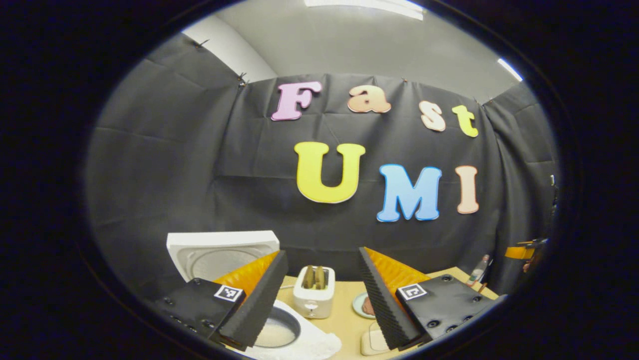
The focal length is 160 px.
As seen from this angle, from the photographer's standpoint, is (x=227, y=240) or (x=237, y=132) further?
(x=237, y=132)

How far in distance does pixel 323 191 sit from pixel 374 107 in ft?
2.033

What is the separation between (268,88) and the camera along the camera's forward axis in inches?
36.34

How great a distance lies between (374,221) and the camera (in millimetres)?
742

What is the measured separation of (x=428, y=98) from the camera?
73.6cm

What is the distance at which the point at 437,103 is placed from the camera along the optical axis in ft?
2.372

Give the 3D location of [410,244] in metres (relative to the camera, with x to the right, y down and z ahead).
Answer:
(0.476, 0.375, 0.699)

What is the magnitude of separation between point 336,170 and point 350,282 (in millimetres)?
682

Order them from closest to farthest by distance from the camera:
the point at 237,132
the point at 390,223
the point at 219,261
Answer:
the point at 219,261 → the point at 390,223 → the point at 237,132

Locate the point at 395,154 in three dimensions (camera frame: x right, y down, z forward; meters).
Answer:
(0.386, -0.167, 0.759)

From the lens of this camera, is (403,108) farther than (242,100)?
No

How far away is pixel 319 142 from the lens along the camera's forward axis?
82.2 cm

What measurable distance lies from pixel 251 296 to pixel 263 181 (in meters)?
0.804

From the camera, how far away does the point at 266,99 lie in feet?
2.977

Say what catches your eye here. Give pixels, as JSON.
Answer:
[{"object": "pot", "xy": [277, 330]}, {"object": "white rice cooker", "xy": [299, 344]}]

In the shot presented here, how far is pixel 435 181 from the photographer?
2.310ft

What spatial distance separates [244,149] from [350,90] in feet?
2.547

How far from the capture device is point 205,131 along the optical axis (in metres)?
0.718
